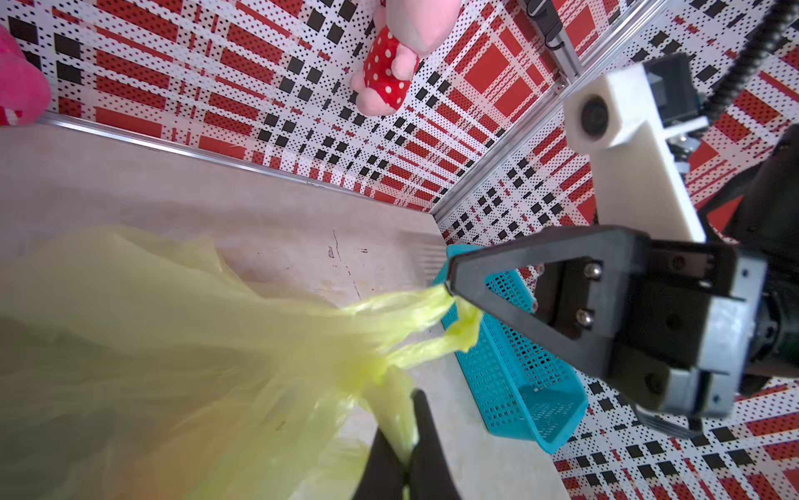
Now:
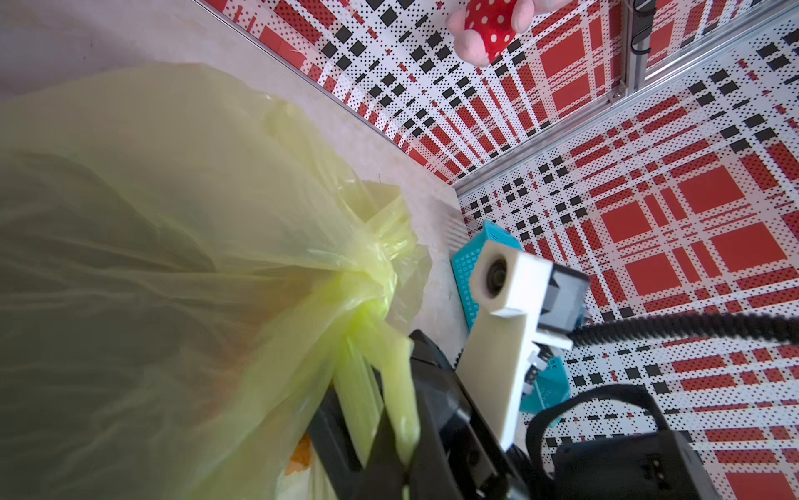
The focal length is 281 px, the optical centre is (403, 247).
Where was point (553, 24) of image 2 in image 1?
[463, 49]
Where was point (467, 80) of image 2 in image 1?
[403, 119]
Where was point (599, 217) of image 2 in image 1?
[575, 209]
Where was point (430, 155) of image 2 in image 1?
[397, 191]
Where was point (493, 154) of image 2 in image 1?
[460, 172]
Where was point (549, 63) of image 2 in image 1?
[477, 81]
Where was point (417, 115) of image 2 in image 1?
[369, 162]
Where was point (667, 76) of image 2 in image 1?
[605, 53]
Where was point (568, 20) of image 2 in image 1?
[476, 40]
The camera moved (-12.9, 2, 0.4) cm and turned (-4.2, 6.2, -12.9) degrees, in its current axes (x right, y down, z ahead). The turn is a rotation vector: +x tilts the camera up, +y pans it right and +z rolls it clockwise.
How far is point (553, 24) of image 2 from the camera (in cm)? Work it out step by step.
In image 1: (463, 49)
Lens distortion: small, but non-square pixels can throw off triangulation
Depth by eye: about 48.0 cm
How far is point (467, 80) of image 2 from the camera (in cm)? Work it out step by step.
In image 1: (403, 119)
Lens distortion: small, but non-square pixels can throw off triangulation
Depth by eye: about 55.6 cm
